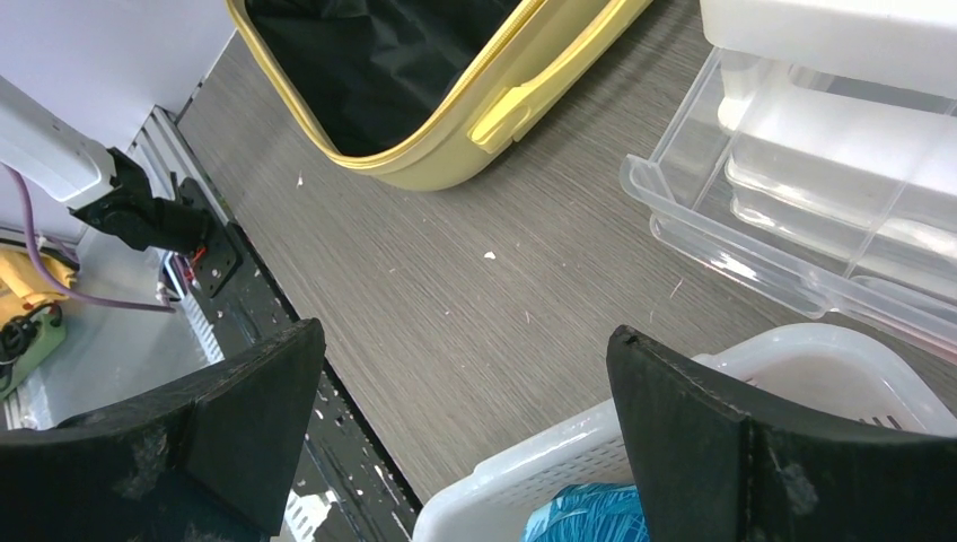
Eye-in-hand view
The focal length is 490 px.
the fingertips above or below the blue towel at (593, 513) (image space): Above.
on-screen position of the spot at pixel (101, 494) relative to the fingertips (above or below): Below.
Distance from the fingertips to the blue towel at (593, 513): 0.151 metres.
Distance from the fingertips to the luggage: 0.400 metres.
